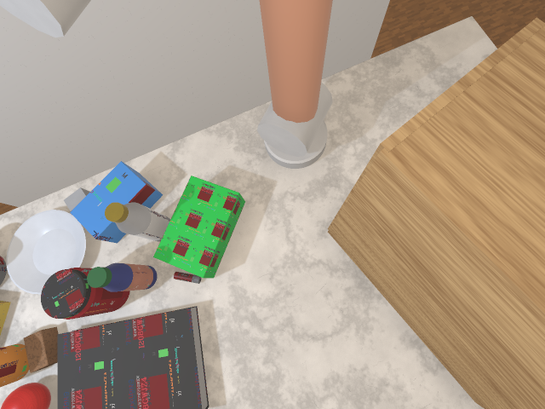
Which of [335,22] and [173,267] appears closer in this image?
[173,267]

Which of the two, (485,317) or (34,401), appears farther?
(34,401)

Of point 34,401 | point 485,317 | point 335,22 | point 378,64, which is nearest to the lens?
point 485,317

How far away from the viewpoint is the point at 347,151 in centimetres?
59.5

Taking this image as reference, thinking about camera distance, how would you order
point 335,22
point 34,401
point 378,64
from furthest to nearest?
point 335,22
point 378,64
point 34,401

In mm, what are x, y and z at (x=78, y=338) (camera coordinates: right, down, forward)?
(-342, 237, 513)

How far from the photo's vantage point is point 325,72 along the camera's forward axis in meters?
1.098

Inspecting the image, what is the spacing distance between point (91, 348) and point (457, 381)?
62.2cm

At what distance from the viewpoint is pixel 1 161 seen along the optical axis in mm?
865

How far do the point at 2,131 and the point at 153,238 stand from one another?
60.5 cm

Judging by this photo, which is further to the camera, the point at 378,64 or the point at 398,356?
the point at 378,64

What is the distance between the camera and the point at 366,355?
1.643 feet

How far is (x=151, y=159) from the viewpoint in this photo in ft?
2.057

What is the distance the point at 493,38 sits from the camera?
1.659 m

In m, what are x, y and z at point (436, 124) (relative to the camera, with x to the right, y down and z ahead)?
(0.115, -0.056, 0.203)

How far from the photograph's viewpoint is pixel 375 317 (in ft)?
1.687

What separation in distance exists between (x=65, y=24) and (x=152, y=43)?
1.778ft

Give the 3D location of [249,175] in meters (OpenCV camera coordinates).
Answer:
(-0.047, -0.061, 0.600)

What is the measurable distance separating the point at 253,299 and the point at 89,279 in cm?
26.7

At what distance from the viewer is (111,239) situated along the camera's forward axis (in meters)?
0.563

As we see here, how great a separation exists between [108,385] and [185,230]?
0.945 feet

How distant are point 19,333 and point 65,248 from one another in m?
0.176

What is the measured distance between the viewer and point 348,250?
0.511 metres
